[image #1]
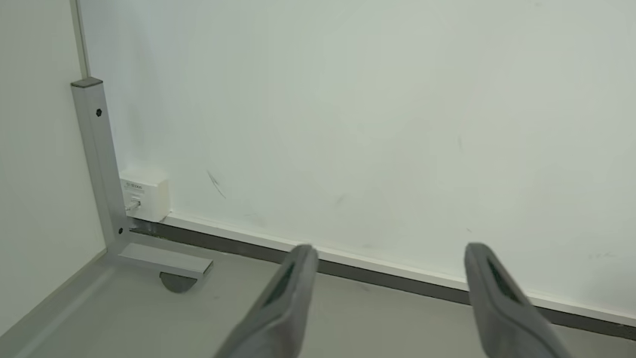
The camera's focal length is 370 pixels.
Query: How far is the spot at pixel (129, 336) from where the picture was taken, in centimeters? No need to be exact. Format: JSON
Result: {"value_cm": 66}
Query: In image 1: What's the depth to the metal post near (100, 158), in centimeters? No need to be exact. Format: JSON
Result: {"value_cm": 66}
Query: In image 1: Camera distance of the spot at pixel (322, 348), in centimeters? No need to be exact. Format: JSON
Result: {"value_cm": 66}
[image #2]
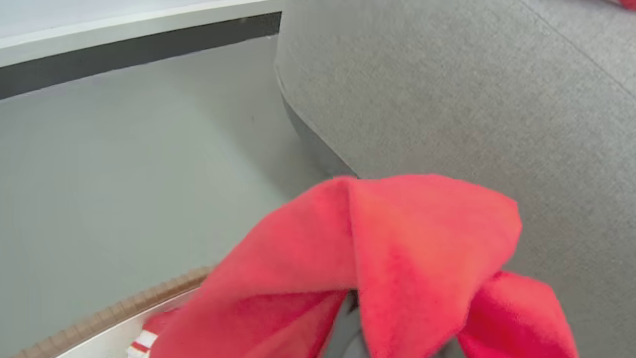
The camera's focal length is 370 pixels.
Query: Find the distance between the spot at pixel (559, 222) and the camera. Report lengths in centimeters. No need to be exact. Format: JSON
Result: {"value_cm": 25}
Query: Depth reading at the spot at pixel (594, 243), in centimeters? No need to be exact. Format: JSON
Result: {"value_cm": 24}
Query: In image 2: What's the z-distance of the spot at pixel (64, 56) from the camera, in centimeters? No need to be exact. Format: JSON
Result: {"value_cm": 51}
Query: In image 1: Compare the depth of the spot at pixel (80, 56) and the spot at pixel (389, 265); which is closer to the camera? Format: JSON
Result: {"value": "spot at pixel (80, 56)"}
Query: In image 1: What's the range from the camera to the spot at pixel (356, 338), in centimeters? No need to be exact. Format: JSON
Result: {"value_cm": 69}
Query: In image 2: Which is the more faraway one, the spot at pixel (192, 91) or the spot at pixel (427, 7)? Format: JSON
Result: {"value": "spot at pixel (192, 91)"}
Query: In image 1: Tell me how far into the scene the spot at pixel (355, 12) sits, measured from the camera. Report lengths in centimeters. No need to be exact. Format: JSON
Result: {"value_cm": 62}
